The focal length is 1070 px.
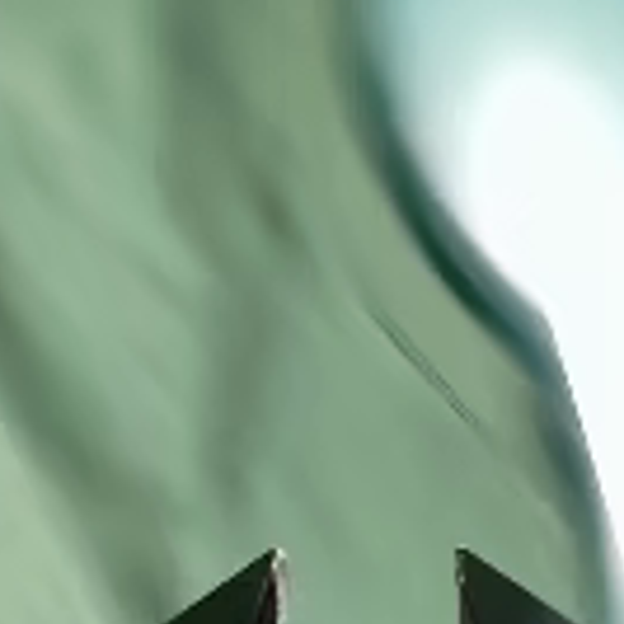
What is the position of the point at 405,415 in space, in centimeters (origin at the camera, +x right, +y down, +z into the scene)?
(2.7, 2.9, 30.5)

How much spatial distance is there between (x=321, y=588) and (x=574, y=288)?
0.437 ft

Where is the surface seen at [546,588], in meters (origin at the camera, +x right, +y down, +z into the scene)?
(0.066, 0.078, 0.297)

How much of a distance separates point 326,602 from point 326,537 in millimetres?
24

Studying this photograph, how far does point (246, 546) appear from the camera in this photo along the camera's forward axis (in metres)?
0.353

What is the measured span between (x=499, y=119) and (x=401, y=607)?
0.493ft

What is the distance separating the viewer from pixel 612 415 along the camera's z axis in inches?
10.73

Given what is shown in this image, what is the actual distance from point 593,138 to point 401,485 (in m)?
0.114

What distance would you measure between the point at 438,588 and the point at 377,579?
21mm

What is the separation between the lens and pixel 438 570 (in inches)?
12.36

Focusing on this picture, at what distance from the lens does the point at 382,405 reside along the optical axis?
1.012ft

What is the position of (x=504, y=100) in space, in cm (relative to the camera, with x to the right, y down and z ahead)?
(4.7, -5.1, 26.6)

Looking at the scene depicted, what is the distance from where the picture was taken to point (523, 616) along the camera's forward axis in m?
0.159

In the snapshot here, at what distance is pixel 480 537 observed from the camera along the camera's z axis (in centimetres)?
30.3

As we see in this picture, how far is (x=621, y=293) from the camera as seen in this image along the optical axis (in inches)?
10.36

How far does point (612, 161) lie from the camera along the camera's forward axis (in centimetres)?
25.6

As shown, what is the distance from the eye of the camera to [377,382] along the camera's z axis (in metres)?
0.307

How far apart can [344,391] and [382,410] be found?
0.013 m
